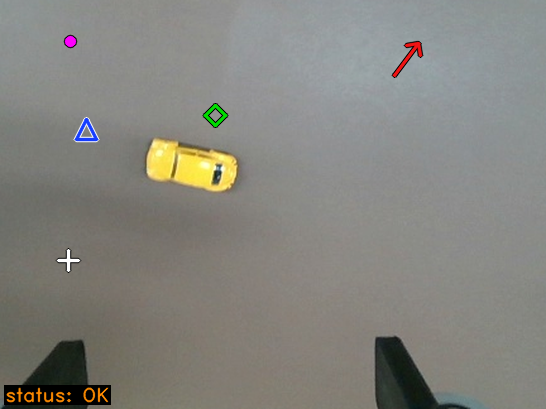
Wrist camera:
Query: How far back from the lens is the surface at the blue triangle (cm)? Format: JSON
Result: {"value_cm": 58.3}
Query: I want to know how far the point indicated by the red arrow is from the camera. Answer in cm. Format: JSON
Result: {"value_cm": 55.5}
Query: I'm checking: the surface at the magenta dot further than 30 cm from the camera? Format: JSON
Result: {"value": true}
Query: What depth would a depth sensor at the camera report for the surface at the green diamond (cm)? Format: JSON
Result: {"value_cm": 57.7}
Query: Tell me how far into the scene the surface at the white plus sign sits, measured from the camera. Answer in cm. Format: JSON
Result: {"value_cm": 61.9}
